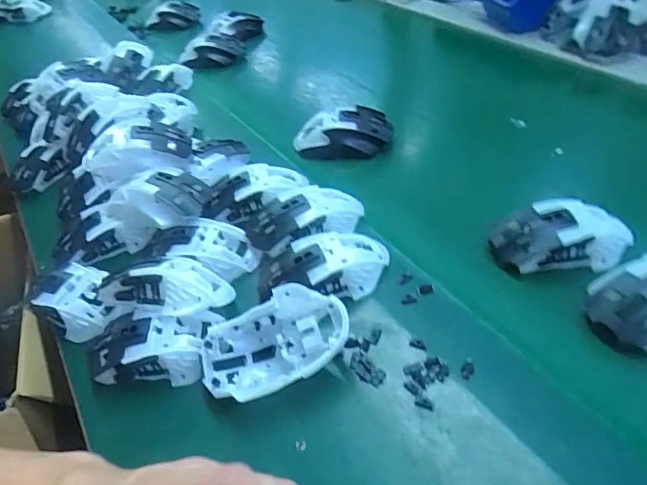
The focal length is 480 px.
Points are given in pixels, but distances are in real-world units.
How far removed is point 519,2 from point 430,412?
0.624m

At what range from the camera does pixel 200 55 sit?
2.671 ft

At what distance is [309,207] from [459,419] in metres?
0.221

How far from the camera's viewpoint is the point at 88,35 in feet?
3.605

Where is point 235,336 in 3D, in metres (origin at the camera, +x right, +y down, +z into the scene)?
(-0.070, 0.075, 0.377)

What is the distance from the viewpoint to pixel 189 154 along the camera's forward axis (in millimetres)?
541

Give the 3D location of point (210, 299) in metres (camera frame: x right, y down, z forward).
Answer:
(-0.093, 0.047, 0.390)

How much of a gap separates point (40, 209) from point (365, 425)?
0.500m

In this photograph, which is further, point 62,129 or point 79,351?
point 62,129

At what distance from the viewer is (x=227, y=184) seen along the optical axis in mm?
499

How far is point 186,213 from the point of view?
462 mm

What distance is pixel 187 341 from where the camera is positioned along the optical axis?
37.2 cm

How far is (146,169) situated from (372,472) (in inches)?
14.74

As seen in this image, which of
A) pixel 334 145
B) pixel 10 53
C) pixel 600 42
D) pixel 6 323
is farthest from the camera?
pixel 10 53

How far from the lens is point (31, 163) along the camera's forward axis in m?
0.608

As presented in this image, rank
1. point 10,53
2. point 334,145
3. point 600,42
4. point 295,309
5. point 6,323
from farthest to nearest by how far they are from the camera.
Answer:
point 10,53, point 6,323, point 600,42, point 334,145, point 295,309

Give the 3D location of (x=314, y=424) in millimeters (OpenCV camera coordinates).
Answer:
(-6, 130, 337)

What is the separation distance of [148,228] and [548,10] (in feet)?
2.065

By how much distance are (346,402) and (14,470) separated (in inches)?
8.30

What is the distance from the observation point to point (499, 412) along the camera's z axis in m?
0.324

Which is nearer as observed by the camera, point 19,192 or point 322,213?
point 322,213

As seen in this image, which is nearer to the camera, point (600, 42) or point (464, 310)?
point (464, 310)

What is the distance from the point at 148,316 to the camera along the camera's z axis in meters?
0.385
